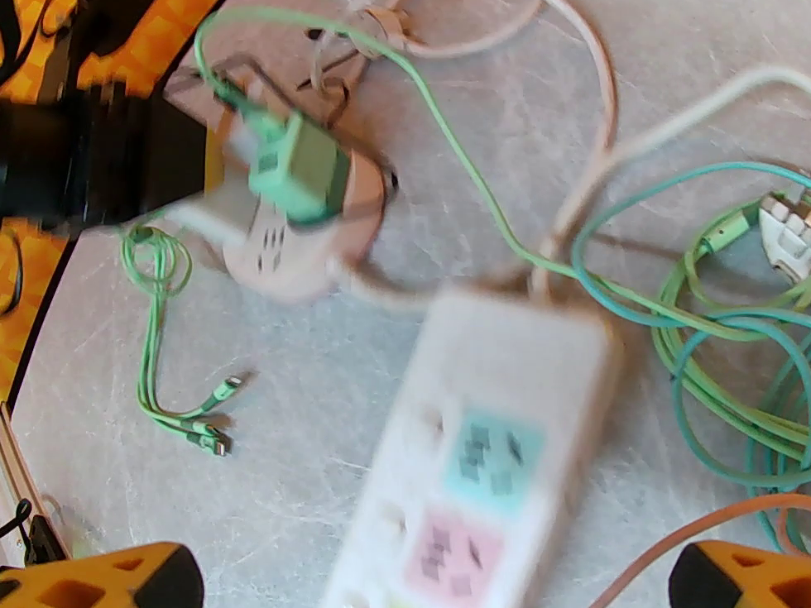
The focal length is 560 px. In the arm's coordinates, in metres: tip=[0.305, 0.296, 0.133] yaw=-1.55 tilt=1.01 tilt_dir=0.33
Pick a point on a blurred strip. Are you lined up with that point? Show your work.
Blurred strip: at (467, 481)
Where the gripper would land, going straight down: (572, 542)
Gap right in the picture ≈ -0.032 m
Gap up in the picture ≈ 0.027 m
Picture right, in the arm's axes = (cos(yaw), sin(yaw)) = (cos(-1.55), sin(-1.55)) = (0.021, -1.000)
Picture up, in the arm's axes = (-sin(yaw), cos(yaw)) = (1.000, 0.021)
Move = gap right * picture right + gap up * picture up = -0.032 * (0.021, -1.000) + 0.027 * (1.000, 0.021) = (0.026, 0.033) m
Goal = tip + move = (0.305, 0.296) + (0.026, 0.033) = (0.331, 0.329) m
Distance to move = sqrt(0.026^2 + 0.033^2) = 0.042 m
Lined up (within 0.02 m)? 0.042 >= 0.02, so no
